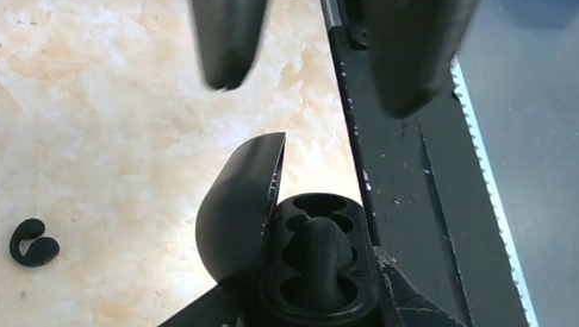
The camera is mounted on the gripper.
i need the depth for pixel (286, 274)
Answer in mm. 100 mm
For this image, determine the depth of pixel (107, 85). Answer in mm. 352 mm
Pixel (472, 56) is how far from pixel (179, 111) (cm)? 29.6 cm
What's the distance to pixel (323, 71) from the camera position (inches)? 16.8 in
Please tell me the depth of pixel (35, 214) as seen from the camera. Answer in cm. 30.0 cm
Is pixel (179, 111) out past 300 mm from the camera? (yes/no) Yes
